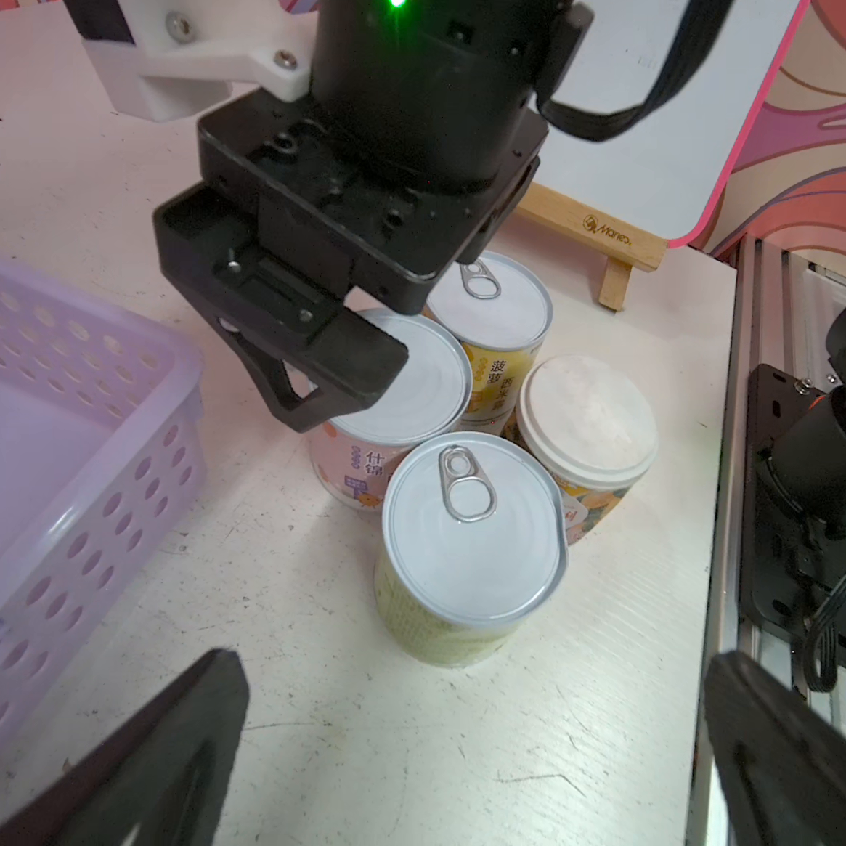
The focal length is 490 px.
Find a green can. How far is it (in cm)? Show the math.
Pixel: (472, 531)
Edges: (382, 541), (567, 560)
Span in pixels = √((567 − 382)² + (560 − 541)²) = 186 px
True span ≈ 7.0 cm
Distance from the camera = focal length × true span ÷ span in pixels = 490 × 7.0 ÷ 186 = 18.4 cm
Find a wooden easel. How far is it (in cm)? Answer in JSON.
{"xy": [610, 252], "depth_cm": 35.5}
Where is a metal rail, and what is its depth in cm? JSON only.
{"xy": [733, 502], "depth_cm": 29.7}
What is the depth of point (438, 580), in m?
0.171
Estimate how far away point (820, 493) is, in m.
0.275
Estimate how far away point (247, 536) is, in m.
0.222
